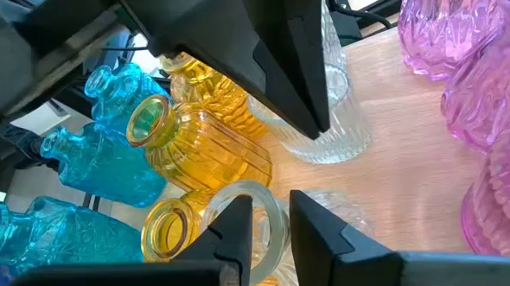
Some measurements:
### Is the yellow vase near (200,155) to be moved right or left in the image to line up with the gripper, which stays still?
right

### Take the pink vase near (443,25) as the reference point: in the frame, is the yellow vase near (200,155) up or down from it?
down

### Is the yellow vase near (200,155) to the left or right of the pink vase near (443,25) in the image?
left

### Hey, if I nudge the gripper 6 inches forward, are the fingertips going to end up past the yellow vase near (200,155)? Answer yes or no.
yes

